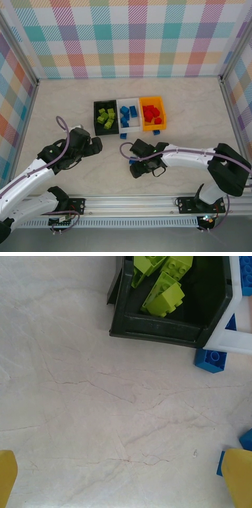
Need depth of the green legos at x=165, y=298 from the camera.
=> 230 mm.
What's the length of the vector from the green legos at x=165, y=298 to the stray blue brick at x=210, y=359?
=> 100 mm.
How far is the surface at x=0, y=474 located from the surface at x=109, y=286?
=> 248 mm.
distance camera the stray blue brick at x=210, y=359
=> 270 mm.
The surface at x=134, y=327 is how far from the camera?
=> 225 mm.
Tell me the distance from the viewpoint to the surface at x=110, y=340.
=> 254 mm.
